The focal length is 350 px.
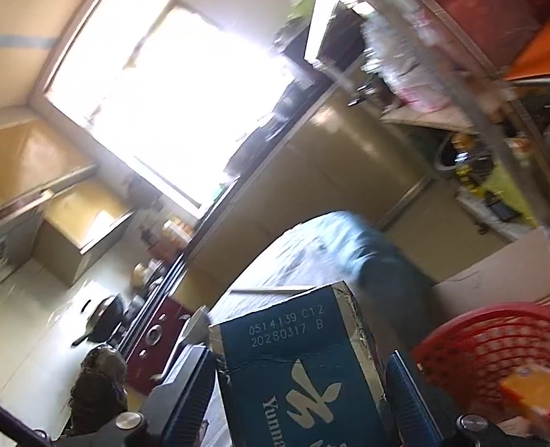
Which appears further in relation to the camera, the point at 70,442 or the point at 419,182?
the point at 419,182

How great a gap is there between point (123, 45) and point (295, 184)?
1700 millimetres

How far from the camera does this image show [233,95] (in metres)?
2.27

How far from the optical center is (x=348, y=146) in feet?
5.41

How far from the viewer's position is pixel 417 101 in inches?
24.27

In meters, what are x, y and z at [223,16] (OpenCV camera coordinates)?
(-0.360, -1.391, 1.994)

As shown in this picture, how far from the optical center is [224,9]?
197.4 cm

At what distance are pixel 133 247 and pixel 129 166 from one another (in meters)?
0.62

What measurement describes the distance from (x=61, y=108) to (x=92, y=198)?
83.2 centimetres

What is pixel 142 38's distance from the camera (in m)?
2.10

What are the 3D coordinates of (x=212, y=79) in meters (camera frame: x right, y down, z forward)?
(-0.437, -1.004, 2.225)

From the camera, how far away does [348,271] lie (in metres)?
0.41

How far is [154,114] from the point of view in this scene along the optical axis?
90.93 inches

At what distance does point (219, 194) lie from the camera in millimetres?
2412

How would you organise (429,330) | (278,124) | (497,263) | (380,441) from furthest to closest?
(278,124)
(497,263)
(429,330)
(380,441)

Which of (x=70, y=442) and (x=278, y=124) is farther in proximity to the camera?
(x=278, y=124)

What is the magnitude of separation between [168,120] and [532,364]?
2.48 metres

